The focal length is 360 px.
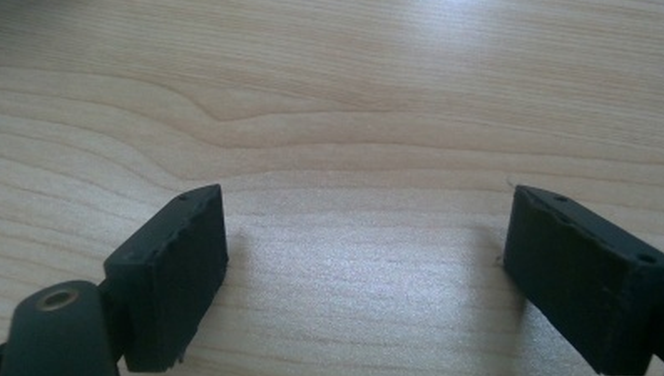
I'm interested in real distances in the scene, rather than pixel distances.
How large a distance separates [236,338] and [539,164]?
0.107m

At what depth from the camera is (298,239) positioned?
107 millimetres

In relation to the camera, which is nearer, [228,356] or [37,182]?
[228,356]

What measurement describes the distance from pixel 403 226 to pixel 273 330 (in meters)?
0.047

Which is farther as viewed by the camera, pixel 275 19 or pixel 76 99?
pixel 275 19

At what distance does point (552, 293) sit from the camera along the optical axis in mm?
75

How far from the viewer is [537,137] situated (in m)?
0.124

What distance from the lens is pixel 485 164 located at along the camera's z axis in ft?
0.391

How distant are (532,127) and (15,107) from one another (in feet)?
0.605

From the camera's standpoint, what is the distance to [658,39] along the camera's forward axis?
0.479ft

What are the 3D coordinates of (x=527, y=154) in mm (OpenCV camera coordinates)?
(65, -11, 121)

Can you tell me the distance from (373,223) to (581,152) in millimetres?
76

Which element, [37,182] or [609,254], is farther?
[37,182]

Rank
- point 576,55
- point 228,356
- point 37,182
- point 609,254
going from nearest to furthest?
1. point 609,254
2. point 228,356
3. point 37,182
4. point 576,55

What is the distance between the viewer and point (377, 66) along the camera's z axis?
14.0 cm

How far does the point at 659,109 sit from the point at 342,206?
121mm

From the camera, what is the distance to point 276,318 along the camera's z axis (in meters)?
0.097

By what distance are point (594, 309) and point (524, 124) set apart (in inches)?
3.09

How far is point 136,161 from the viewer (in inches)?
4.71

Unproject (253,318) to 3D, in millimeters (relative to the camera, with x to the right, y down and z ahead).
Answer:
(-21, 35, 97)

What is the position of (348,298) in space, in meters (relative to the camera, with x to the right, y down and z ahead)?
(0.005, 0.030, 0.099)

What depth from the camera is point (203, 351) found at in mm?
93

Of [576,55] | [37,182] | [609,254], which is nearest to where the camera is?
[609,254]
